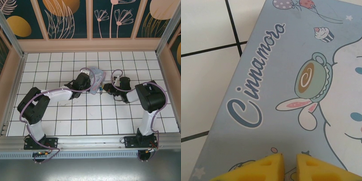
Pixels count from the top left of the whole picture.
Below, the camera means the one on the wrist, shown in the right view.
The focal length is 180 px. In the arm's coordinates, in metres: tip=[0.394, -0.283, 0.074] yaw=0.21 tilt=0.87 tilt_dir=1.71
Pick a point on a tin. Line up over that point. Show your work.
Tin: pixel (278, 76)
Going straight down, the gripper lands at: (289, 162)
Offset right in the picture ≈ -0.006 m
Offset up in the picture ≈ 0.052 m
Picture right, in the arm's axes = (cos(yaw), sin(yaw)) = (cos(0.21), sin(0.21)) = (0.978, 0.208)
Picture up, in the arm's axes = (-sin(yaw), cos(yaw)) = (-0.208, 0.978)
Move = offset right × picture right + offset up × picture up = -0.006 × (0.978, 0.208) + 0.052 × (-0.208, 0.978) = (-0.017, 0.050) m
Goal = tip + move = (0.394, -0.283) + (-0.017, 0.050) = (0.377, -0.233) m
Length of the move = √((-0.017)² + 0.050²) = 0.053 m
Lined up already (within 0.02 m)? 0.053 ≥ 0.02, so no
